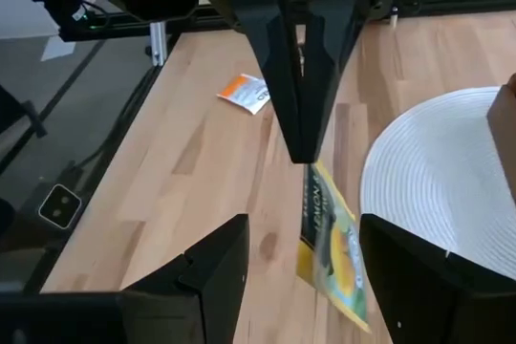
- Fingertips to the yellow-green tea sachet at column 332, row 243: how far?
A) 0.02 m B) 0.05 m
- A) 0.02 m
